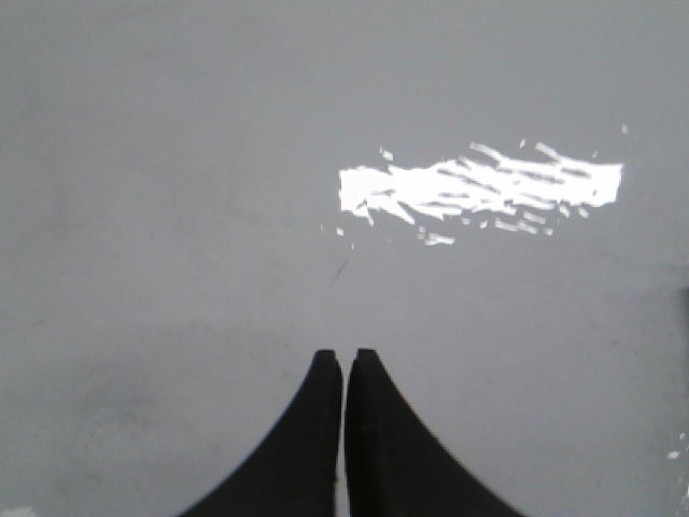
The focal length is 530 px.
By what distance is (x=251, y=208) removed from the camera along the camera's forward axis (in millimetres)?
250

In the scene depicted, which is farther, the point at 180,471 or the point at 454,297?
the point at 454,297

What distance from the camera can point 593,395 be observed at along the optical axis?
0.738 ft

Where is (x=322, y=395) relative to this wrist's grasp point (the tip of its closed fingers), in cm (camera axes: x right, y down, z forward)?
(-0.4, -0.6, -2.5)

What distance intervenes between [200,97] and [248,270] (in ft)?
0.311

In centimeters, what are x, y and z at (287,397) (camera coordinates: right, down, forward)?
(-2.4, 6.8, 22.4)

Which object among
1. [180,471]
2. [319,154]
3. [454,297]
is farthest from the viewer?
[319,154]

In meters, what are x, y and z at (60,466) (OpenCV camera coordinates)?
(-0.114, 0.092, 0.214)

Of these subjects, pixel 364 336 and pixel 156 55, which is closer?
pixel 364 336

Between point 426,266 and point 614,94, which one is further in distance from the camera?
point 614,94

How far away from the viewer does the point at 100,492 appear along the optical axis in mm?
212

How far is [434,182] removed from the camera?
257 mm

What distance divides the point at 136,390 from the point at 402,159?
0.159 metres

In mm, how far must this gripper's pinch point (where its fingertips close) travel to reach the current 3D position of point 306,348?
116

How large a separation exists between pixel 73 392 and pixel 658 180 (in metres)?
0.283

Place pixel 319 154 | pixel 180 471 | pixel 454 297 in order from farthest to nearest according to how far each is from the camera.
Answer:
pixel 319 154 > pixel 454 297 > pixel 180 471

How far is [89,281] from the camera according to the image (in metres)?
0.238

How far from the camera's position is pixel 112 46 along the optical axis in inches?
10.86

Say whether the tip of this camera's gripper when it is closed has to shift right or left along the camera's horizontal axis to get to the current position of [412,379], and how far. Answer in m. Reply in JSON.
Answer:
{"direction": "right", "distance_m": 0.029}

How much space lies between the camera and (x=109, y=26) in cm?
28.0

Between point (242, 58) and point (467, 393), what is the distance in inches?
7.75

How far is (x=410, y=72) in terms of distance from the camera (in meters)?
0.278

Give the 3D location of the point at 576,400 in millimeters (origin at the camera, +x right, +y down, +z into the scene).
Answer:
(97, 68, 224)

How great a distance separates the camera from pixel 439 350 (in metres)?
0.231

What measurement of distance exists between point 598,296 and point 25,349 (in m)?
0.250

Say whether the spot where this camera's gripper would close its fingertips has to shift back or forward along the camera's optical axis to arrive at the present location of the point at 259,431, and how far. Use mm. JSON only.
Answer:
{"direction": "forward", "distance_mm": 104}
